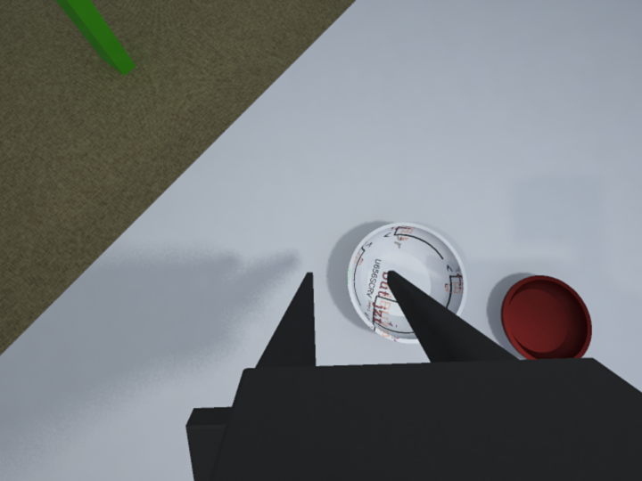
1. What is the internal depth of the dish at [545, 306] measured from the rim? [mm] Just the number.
12
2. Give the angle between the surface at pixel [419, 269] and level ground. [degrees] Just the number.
1
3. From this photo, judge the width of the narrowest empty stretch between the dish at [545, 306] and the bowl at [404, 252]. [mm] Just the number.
42
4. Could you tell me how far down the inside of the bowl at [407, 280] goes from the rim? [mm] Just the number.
24
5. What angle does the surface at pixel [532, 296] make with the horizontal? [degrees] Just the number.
0
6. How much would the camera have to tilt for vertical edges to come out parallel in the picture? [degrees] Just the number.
76
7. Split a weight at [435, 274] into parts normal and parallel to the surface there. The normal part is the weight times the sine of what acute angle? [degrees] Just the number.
55
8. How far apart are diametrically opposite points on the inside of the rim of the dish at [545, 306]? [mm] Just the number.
71
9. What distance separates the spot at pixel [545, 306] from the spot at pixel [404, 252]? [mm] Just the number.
137
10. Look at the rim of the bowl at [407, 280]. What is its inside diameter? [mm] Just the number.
94
